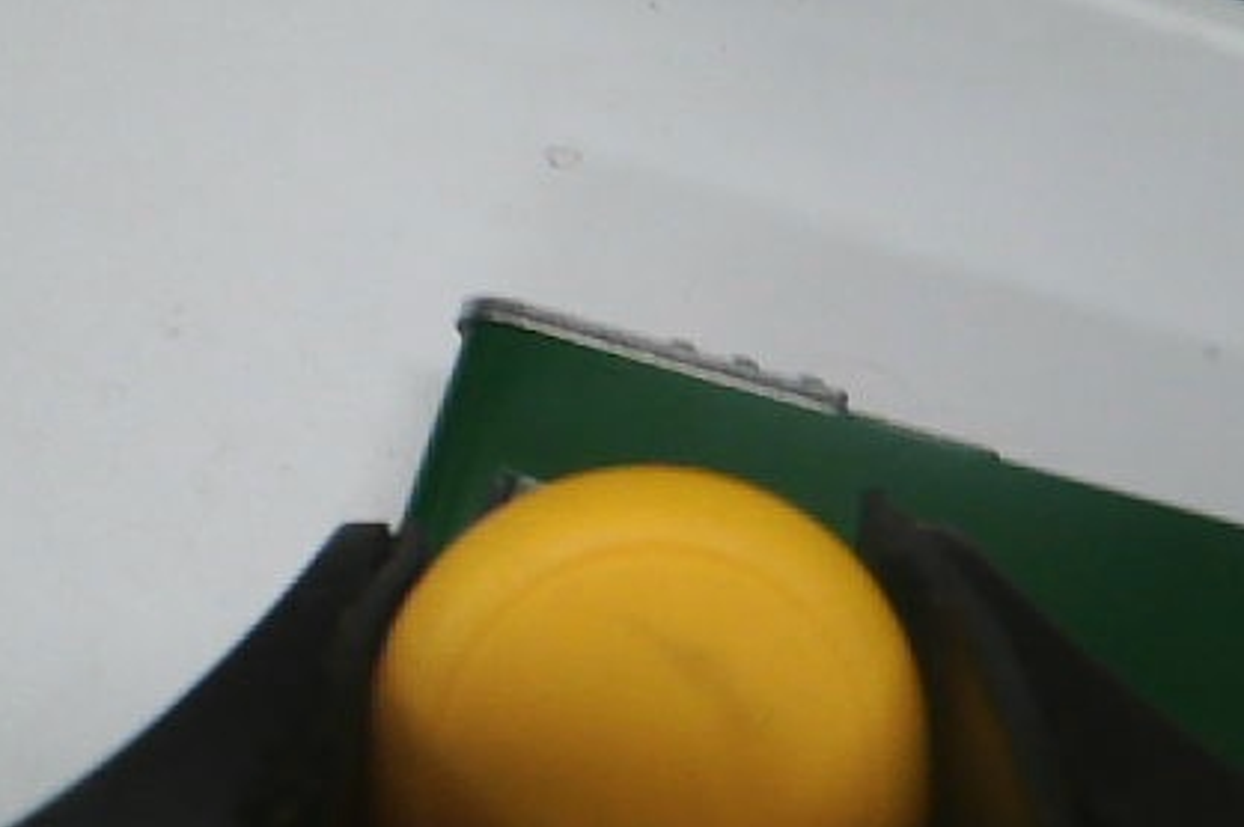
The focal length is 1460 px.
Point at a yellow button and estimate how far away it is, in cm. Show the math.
Position in the image: (653, 736)
Edges: (373, 766), (924, 766)
Apparent size = 924 - 373 = 551 px
Real size ~ 3.8 cm
Depth = focal length * real size / apparent size = 1460 * 3.8 / 551 = 10.1 cm
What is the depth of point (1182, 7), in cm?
42.9
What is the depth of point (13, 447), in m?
0.339
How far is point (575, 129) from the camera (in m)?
0.389
